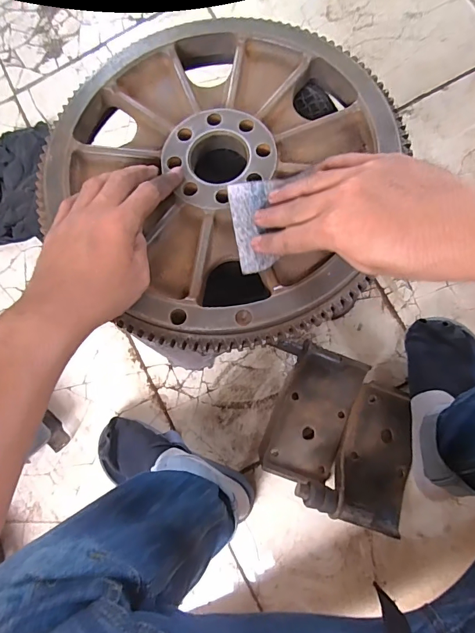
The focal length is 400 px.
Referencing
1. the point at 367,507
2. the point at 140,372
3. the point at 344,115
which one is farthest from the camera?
the point at 140,372

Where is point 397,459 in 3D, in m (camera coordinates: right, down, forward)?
(0.242, 0.217, 0.606)

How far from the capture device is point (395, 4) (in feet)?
2.311

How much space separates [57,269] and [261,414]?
0.450 m

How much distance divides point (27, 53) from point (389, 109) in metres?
0.757

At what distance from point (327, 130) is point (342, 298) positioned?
6.00 inches

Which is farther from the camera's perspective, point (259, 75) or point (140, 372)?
point (140, 372)

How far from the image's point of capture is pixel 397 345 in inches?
25.10

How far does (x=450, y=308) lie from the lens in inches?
25.26

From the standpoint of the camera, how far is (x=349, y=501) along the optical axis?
57.7 cm

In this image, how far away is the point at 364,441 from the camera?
0.599m

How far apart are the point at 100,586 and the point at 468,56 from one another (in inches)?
34.75

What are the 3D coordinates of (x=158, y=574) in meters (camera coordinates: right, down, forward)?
(-0.059, 0.193, 0.300)

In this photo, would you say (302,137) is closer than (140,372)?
Yes

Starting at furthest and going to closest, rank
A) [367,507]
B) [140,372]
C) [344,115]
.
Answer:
[140,372], [367,507], [344,115]

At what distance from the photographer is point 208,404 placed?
64.9 centimetres

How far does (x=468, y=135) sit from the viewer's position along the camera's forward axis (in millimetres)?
667

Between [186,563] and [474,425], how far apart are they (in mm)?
330

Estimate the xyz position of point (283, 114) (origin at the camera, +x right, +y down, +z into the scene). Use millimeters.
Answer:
(41, -180, 356)

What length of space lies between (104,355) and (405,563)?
569 mm

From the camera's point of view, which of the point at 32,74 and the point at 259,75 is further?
the point at 32,74

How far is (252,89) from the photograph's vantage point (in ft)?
1.223

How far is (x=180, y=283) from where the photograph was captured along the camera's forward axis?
0.325 meters
